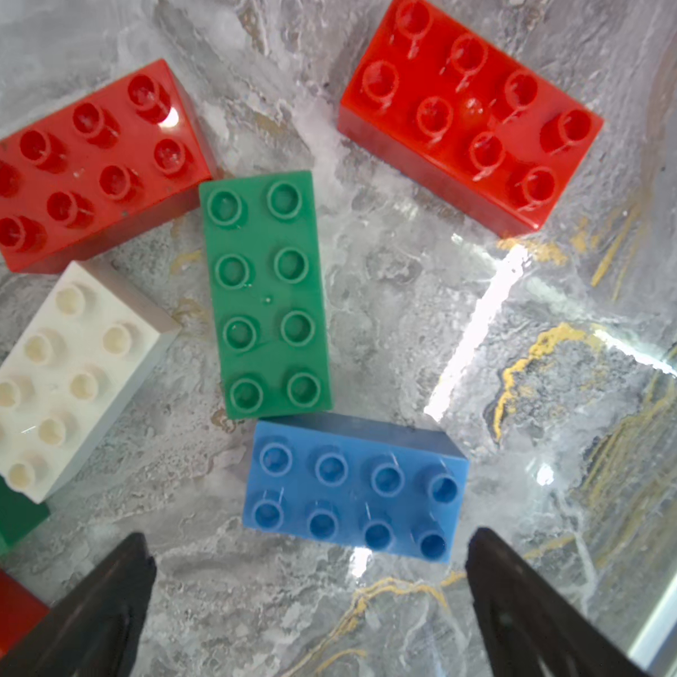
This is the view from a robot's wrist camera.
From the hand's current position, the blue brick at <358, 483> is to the right.
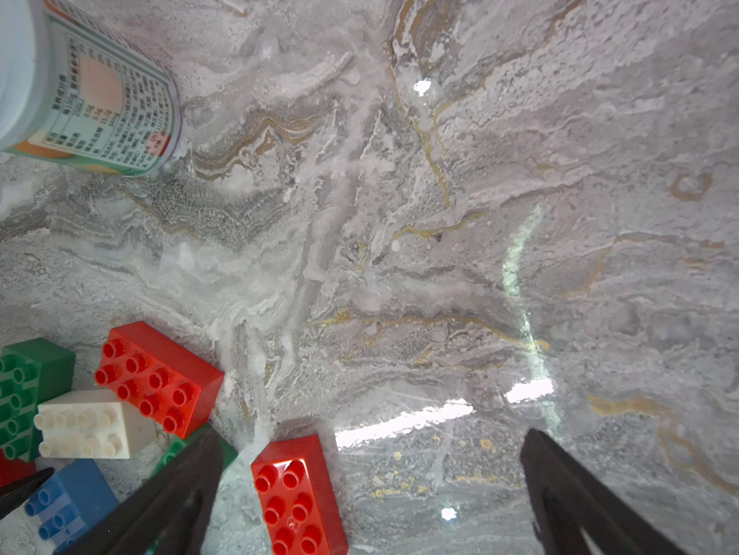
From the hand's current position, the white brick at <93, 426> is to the left.
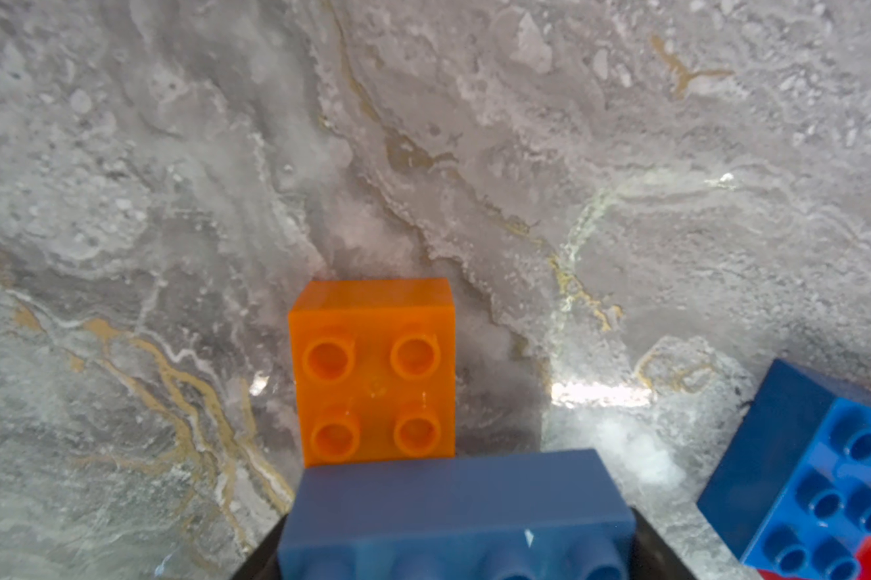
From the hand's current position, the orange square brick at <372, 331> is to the left.
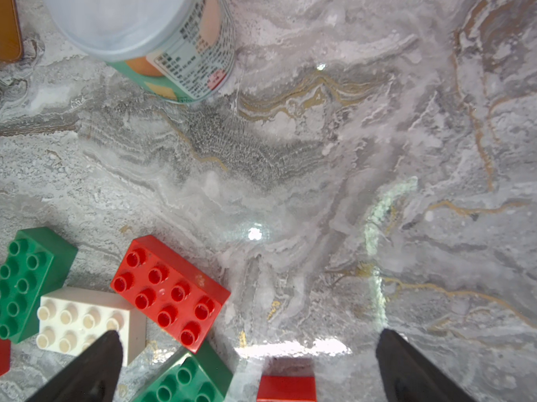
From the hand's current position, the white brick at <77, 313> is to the left.
